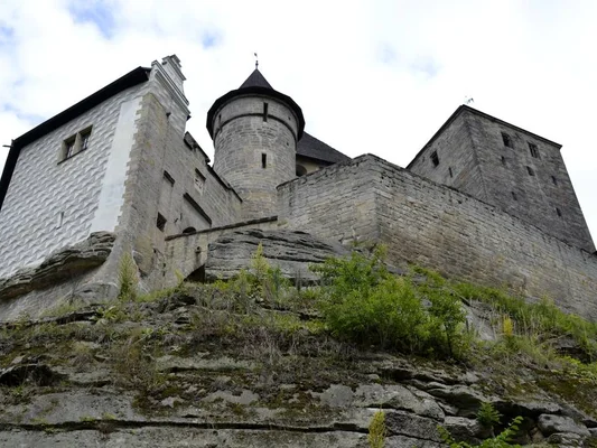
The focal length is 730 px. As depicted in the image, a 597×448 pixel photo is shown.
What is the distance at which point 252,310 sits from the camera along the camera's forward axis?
7.40 meters

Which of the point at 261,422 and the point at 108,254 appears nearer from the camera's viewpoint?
the point at 261,422

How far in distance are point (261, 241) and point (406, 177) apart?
5.17 m

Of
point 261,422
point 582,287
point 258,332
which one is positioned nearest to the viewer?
point 261,422

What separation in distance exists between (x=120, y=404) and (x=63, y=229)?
10327 mm

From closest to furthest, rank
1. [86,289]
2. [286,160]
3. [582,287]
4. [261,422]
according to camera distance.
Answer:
[261,422] → [86,289] → [582,287] → [286,160]

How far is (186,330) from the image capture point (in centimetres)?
678

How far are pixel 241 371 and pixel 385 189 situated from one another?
8.46 meters

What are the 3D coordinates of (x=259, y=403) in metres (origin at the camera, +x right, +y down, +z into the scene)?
(-0.30, 1.39, 5.63)

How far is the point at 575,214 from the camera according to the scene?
2434 cm

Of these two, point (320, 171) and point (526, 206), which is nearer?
point (320, 171)

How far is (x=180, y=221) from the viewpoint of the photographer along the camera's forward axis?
16.6 m

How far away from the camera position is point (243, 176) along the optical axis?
21.9 m

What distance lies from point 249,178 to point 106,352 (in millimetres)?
15650

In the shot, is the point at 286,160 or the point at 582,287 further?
the point at 286,160

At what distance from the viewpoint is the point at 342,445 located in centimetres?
525

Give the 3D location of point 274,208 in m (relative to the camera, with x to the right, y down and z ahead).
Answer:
(-0.68, -0.44, 21.06)

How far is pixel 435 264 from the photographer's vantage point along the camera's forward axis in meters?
13.6

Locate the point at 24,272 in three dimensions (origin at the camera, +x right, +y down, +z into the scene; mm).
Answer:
(-5656, 1004, 14951)

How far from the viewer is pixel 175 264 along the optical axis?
48.9ft

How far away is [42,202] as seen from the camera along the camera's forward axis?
648 inches

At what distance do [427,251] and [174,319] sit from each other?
7580 millimetres

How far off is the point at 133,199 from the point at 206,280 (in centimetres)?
602
